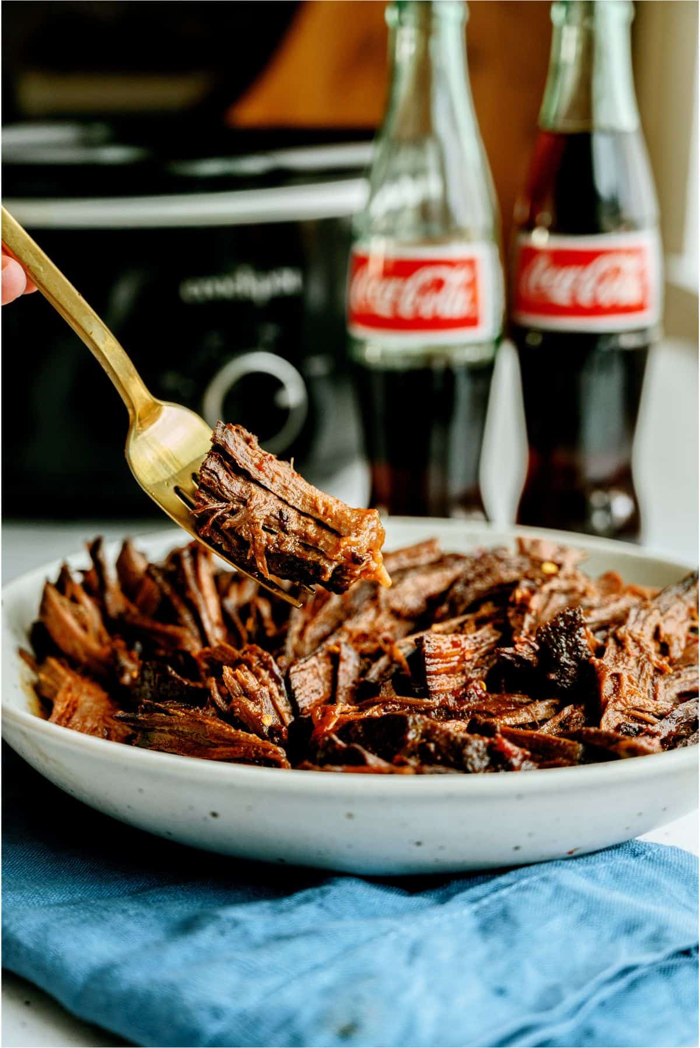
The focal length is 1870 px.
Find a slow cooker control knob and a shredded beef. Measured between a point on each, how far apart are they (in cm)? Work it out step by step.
Slow cooker control knob: at (259, 398), depth: about 81.7 cm
Shredded beef: at (282, 519), depth: about 59.5 cm
Offset in the image plane: about 5.6 cm
Depth offset = 81.7 - 59.5 = 22.2 cm
Total distance = sqrt(offset in the image plane^2 + depth offset^2) = sqrt(5.6^2 + 22.2^2) = 22.9 cm
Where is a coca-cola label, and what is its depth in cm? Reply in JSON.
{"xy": [425, 294], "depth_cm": 78.4}
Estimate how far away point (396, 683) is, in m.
0.604
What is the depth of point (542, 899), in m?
0.546
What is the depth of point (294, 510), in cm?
59.7
